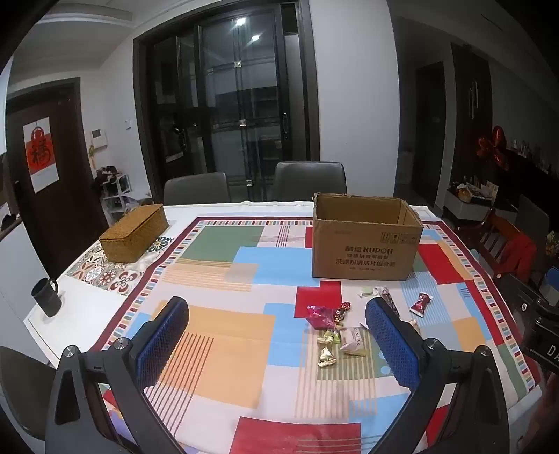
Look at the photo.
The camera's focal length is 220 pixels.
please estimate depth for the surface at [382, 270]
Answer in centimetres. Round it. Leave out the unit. 44
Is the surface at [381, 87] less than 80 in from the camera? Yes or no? Yes
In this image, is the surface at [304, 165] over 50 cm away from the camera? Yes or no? Yes
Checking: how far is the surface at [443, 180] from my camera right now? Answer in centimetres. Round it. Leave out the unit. 212
